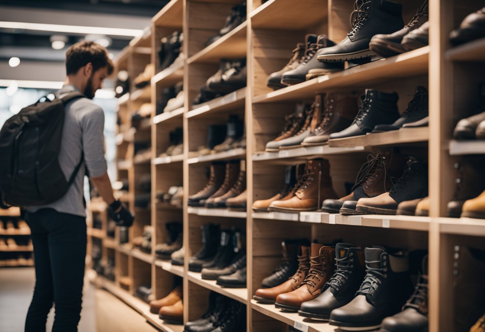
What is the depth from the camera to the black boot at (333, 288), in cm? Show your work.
Opposite edges: (358, 247), (316, 319)
Actual size across the line of sight ≈ 35.0 cm
Size in the image = sqrt((358 - 316)^2 + (319 - 247)^2) = 83 px
Focal length ≈ 580 px
Distance = focal length * actual size / size in the image = 580 * 35.0 / 83 = 244.6 cm
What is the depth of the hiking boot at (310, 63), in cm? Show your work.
Opposite edges: (281, 82), (344, 62)
Actual size across the line of sight ≈ 30.7 cm
Size in the image = sqrt((344 - 281)^2 + (82 - 62)^2) = 66 px
Distance = focal length * actual size / size in the image = 580 * 30.7 / 66 = 269.8 cm
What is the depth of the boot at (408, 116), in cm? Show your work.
Opposite edges: (373, 133), (422, 86)
Actual size across the line of sight ≈ 24.7 cm
Size in the image = sqrt((422 - 373)^2 + (133 - 86)^2) = 68 px
Distance = focal length * actual size / size in the image = 580 * 24.7 / 68 = 210.7 cm
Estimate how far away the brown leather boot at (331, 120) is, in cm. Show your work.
Opposite edges: (302, 144), (357, 95)
Actual size across the line of sight ≈ 33.6 cm
Size in the image = sqrt((357 - 302)^2 + (144 - 95)^2) = 74 px
Distance = focal length * actual size / size in the image = 580 * 33.6 / 74 = 263.4 cm
